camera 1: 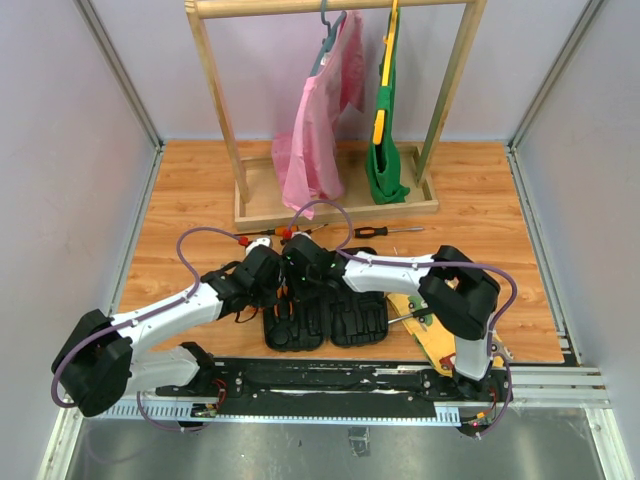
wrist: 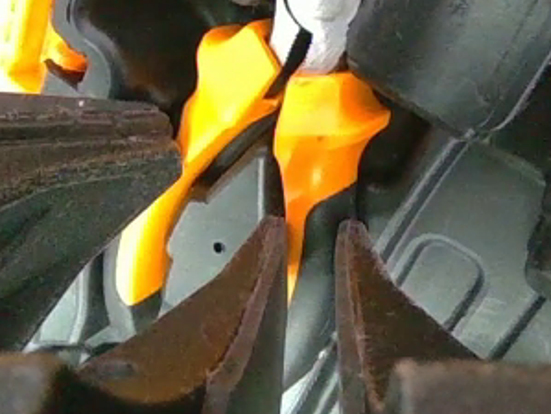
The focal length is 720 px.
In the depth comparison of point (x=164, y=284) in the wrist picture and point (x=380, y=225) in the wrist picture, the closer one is point (x=380, y=225) in the wrist picture.
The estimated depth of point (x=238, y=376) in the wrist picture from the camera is 0.08 m.
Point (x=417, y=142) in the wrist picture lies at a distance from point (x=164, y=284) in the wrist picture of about 0.07 m.
